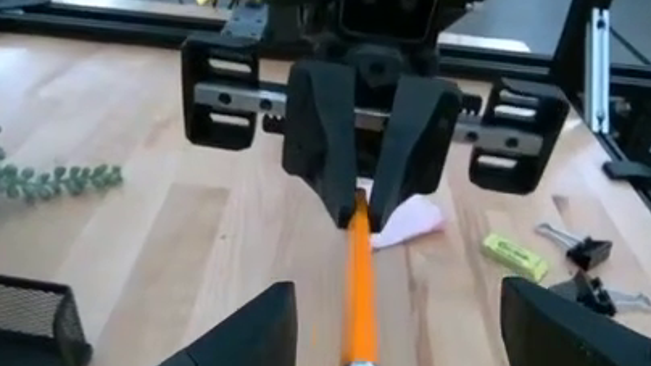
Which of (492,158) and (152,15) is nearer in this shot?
(492,158)

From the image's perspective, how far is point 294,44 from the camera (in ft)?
2.155

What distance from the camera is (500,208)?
44.0 centimetres

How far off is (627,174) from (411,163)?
375mm

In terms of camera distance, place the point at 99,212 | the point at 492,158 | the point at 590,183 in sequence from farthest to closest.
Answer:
the point at 590,183 > the point at 99,212 > the point at 492,158

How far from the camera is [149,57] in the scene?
2.090 feet

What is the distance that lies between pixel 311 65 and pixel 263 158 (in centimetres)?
24.8

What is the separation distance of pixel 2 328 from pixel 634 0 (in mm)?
4583

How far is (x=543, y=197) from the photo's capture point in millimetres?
460

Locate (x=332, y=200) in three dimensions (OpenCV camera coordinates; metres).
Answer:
(0.003, 0.007, 0.193)

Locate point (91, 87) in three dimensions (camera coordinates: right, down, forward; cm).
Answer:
(-24.4, -9.9, 55.7)

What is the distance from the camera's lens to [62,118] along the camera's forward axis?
502 millimetres

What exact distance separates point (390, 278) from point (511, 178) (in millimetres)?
129

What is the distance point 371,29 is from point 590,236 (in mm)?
278

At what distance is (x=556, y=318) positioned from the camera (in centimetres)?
8.2

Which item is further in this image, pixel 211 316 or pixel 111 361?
pixel 211 316

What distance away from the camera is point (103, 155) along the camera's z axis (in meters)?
0.456

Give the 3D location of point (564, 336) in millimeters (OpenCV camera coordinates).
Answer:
(36, 23, 77)

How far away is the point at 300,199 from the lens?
0.428 m

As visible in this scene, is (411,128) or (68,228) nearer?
(411,128)

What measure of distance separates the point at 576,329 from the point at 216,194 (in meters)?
0.369

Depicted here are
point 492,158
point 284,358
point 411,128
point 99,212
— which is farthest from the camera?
point 99,212

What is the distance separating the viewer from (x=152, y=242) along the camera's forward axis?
1.216ft
